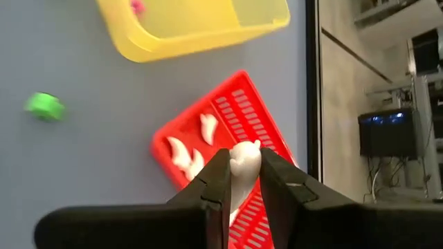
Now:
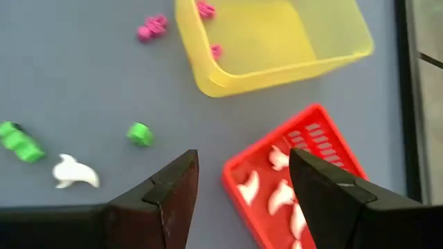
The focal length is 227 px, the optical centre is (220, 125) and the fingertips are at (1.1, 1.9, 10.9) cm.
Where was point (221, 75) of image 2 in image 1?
[145, 37]
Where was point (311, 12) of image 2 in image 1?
out of view
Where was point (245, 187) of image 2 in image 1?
[178, 157]
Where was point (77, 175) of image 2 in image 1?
out of view
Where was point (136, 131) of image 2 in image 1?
[39, 103]
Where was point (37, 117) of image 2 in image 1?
out of view
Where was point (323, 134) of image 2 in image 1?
[247, 100]
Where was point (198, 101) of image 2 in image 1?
[117, 66]
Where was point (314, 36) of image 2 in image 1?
[238, 0]
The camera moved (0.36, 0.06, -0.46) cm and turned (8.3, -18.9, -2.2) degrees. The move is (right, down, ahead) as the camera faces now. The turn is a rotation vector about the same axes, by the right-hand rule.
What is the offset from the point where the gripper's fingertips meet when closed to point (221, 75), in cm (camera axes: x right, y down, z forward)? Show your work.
Same point in image 1: (145, 37)
Lens distortion: small
Corrected for the turn = (145, 37) rotated by (-8.3, 18.9, 2.2) degrees = (226, 75)
Disparity in x = 226 - 221 = 5 px, too small to triangulate
Estimated depth: about 17.3 cm
Right of the camera = (x - centre x) * depth / focal length = (221 - 220) * 17.3 / 227 = 0.1 cm
Down from the camera = (y - centre y) * depth / focal length = (75 - 125) * 17.3 / 227 = -3.8 cm
Offset = (right, down, depth) - fingertips = (0.1, -3.8, 17.3) - (1.1, 1.9, 10.9) = (-1.0, -5.7, 6.4) cm
Is that point where the fingertips would close? no
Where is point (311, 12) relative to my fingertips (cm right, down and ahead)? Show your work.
Same point in image 1: out of view, so can't triangulate
Estimated depth: about 28.1 cm
Right of the camera: about 11.5 cm
Down from the camera: about -14.1 cm
Offset = (right, down, depth) - fingertips = (11.5, -14.1, 28.1) - (1.1, 1.9, 10.9) = (10.4, -16.0, 17.2) cm
Is that point where the fingertips would close? no
